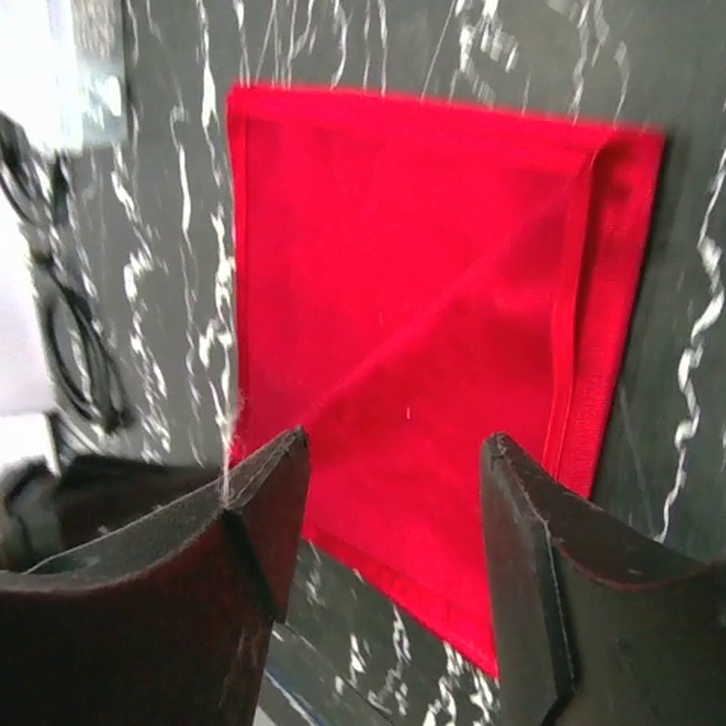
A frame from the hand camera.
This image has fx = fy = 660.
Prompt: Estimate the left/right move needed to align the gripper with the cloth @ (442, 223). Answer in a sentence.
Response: I need to move sideways to line up with the cloth, and the move is 1.7 cm to the right.

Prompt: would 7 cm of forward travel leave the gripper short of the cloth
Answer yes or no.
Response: yes

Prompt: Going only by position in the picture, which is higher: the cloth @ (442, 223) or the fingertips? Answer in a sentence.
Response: In the picture, the cloth @ (442, 223) appears higher than the fingertips.

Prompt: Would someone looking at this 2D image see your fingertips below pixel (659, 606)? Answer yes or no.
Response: No.

